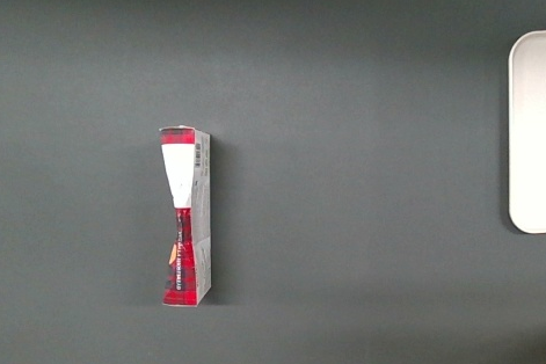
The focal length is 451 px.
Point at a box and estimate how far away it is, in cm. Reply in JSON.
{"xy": [185, 217], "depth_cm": 51.9}
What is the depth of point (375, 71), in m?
0.59
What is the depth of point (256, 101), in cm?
60.1
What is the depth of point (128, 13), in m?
0.58
